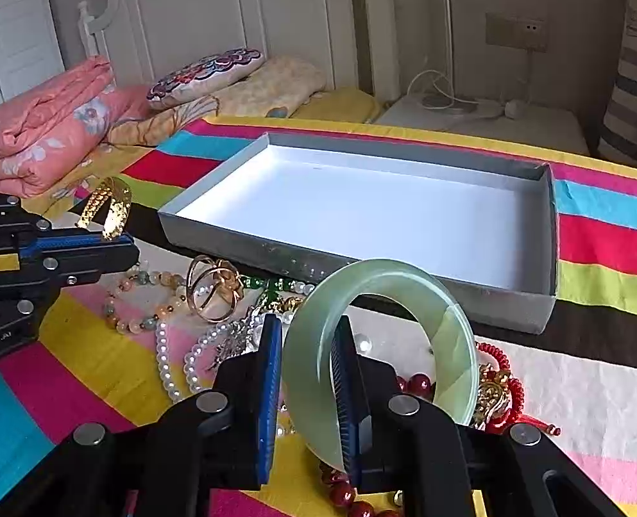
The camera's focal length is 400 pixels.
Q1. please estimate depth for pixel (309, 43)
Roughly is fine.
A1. The z-distance from the camera to pixel (309, 43) is 111 centimetres.

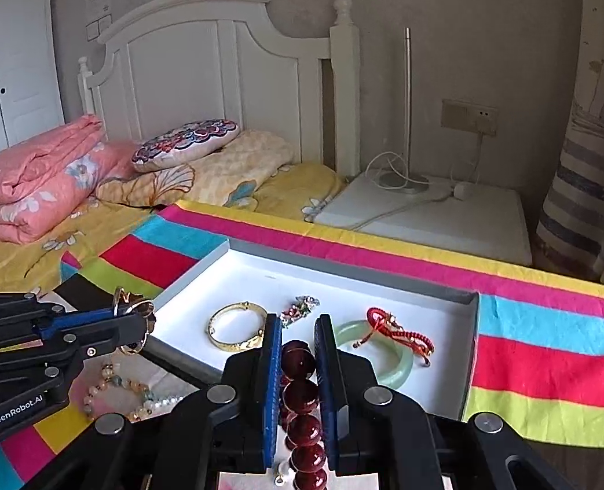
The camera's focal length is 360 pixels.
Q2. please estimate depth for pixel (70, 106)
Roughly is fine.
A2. The z-distance from the camera to pixel (70, 106) is 181 centimetres.

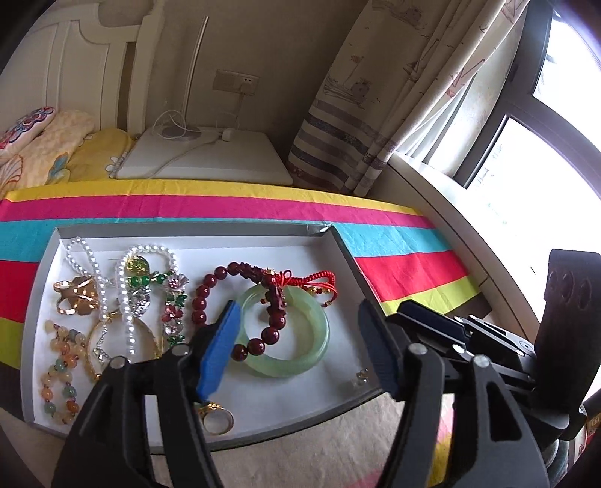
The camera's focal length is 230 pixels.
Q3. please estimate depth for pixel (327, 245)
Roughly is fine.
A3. The z-distance from the camera to pixel (327, 245) is 25 centimetres.

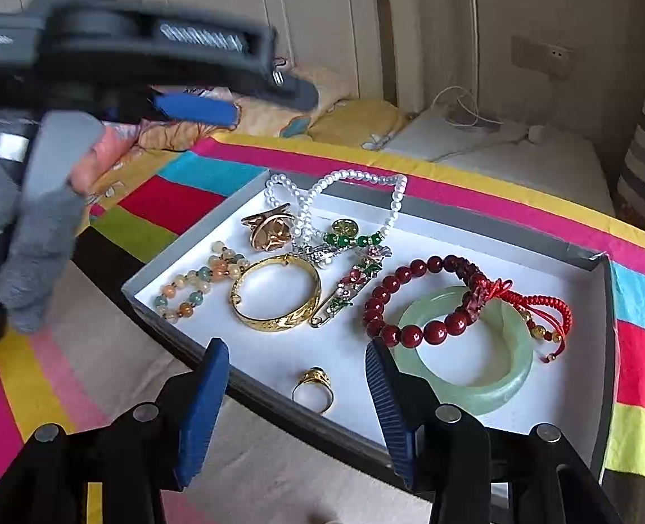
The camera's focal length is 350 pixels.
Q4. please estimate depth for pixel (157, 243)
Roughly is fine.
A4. The z-distance from the camera to pixel (157, 243) is 30 centimetres.

